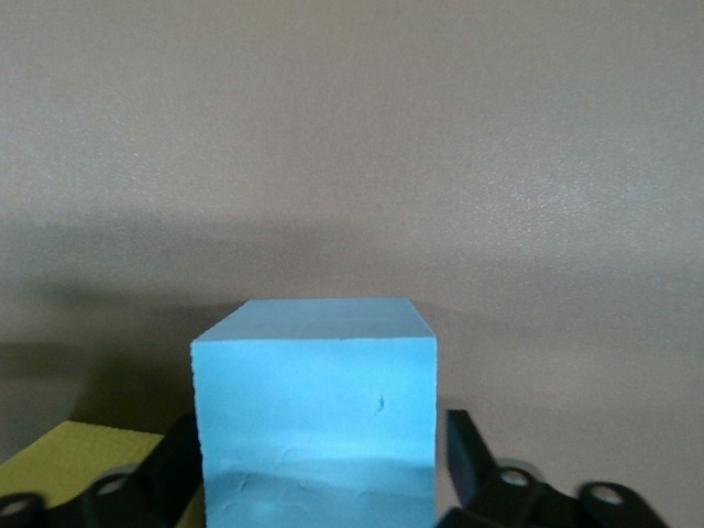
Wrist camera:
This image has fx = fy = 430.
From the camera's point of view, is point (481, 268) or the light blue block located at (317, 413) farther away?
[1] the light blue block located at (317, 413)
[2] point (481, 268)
[2] point (481, 268)

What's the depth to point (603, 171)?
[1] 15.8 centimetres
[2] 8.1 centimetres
[1] 15.8 centimetres

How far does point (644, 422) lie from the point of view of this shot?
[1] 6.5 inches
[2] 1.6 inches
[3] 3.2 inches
[1] 6.5 inches

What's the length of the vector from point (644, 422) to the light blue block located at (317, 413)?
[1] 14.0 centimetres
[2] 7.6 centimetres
[1] 14.0 centimetres

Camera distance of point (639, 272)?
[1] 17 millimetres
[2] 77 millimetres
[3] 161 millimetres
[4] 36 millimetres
[3] 161 millimetres

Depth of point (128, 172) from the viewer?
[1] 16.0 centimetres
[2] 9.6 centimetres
[1] 16.0 centimetres

